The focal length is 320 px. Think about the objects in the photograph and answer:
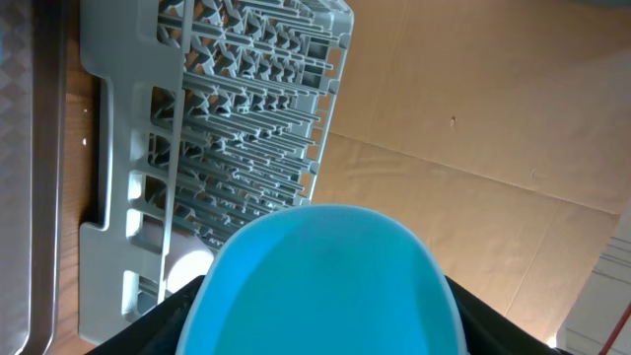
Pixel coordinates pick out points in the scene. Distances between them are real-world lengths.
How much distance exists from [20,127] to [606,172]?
1014 millimetres

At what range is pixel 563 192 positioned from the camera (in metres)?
0.759

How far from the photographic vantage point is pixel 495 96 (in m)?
0.758

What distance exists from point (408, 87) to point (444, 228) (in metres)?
0.386

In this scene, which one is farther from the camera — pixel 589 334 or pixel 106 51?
pixel 589 334

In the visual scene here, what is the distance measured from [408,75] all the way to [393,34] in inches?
4.26

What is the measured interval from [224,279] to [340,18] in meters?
0.662

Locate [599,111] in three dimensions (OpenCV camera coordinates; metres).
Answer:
(0.628, -0.148, 0.705)

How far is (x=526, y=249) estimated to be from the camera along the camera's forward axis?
0.810 m

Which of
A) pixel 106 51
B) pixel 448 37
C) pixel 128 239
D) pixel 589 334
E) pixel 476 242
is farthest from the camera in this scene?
pixel 589 334

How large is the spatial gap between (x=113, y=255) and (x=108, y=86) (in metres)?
0.167

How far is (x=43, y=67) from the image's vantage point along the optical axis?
0.811 feet

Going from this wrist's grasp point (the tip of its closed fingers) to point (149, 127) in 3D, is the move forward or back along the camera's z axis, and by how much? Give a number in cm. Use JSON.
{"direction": "forward", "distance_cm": 18.4}

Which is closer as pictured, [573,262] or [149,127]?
[149,127]

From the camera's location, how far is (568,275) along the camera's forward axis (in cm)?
79.2

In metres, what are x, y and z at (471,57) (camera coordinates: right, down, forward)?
(0.366, -0.287, 0.756)

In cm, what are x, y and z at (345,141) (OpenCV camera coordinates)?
(7.7, -10.2, 88.9)

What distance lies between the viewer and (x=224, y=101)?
45.6cm

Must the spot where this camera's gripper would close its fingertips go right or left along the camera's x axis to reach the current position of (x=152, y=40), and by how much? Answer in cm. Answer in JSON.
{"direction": "left", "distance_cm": 13.2}

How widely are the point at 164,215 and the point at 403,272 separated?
268mm

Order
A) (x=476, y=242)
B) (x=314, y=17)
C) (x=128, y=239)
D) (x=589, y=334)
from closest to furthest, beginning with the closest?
(x=128, y=239)
(x=314, y=17)
(x=476, y=242)
(x=589, y=334)

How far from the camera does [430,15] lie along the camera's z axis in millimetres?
764

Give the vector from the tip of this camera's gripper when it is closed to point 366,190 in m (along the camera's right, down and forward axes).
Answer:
(0.137, 0.001, 0.810)

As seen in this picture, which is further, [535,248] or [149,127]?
[535,248]

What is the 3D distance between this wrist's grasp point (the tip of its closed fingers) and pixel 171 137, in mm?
229

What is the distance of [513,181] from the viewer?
787 mm

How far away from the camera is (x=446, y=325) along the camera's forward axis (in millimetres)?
72
